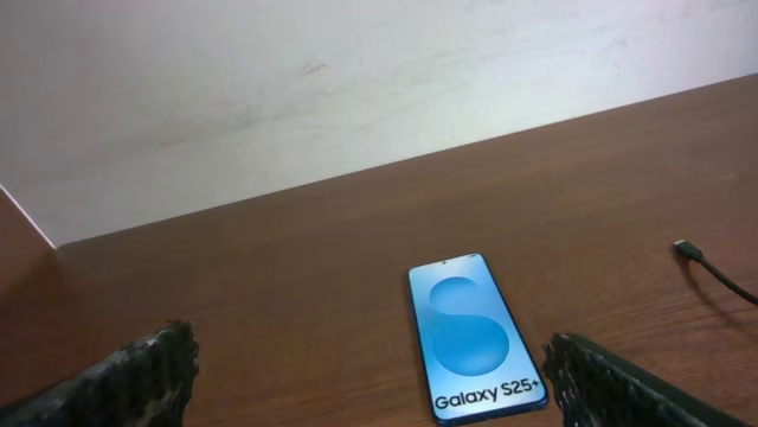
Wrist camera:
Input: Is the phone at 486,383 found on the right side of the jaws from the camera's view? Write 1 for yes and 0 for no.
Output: 1
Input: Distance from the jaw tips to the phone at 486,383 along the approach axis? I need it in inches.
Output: 4.3 inches.
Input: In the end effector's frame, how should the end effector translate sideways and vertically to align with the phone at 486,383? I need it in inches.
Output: Right by 2.8 inches, then down by 5.6 inches.
